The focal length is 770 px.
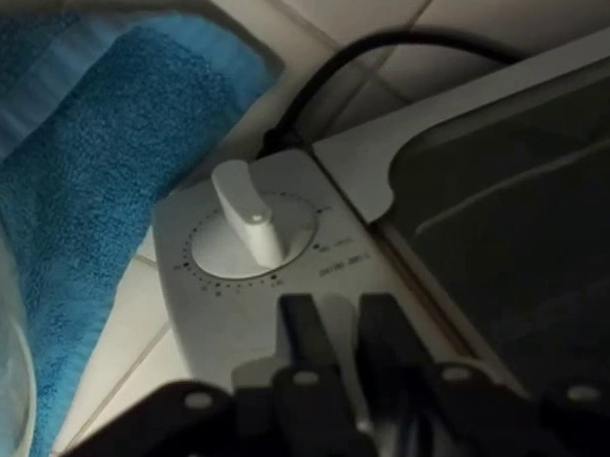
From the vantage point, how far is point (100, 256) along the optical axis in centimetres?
28.2

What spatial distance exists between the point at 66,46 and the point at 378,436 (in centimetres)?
15.6

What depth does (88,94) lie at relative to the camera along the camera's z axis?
0.836ft

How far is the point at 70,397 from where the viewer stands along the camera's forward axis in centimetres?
33.0

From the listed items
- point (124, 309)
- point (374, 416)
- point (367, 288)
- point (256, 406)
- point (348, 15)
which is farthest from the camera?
point (124, 309)

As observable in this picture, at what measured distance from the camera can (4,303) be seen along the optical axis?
217 mm

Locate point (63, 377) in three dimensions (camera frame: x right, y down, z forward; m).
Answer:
(-0.106, 0.065, 0.323)

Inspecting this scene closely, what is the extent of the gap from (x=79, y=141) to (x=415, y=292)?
0.13 meters

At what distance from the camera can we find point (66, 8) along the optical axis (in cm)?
24.8

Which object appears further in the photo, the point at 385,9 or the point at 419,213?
the point at 385,9

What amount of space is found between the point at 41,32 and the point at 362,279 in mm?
125

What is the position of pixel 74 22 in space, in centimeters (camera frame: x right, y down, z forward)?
(-7.3, -6.5, 23.7)

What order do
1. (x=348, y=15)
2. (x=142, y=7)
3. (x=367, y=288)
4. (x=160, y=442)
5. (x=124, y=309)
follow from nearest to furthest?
(x=160, y=442) → (x=367, y=288) → (x=142, y=7) → (x=348, y=15) → (x=124, y=309)

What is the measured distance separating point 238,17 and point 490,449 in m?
0.20

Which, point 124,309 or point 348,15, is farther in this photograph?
point 124,309

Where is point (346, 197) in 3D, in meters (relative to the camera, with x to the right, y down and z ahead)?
(0.012, -0.010, 0.247)

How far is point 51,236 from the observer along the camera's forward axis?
0.876ft

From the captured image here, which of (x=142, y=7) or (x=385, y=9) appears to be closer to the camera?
(x=142, y=7)

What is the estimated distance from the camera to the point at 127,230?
28.0 cm

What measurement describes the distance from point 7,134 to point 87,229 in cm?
4.7

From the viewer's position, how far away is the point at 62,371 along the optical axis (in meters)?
0.32

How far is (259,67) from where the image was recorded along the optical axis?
0.912 ft

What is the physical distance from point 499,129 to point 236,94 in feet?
0.31
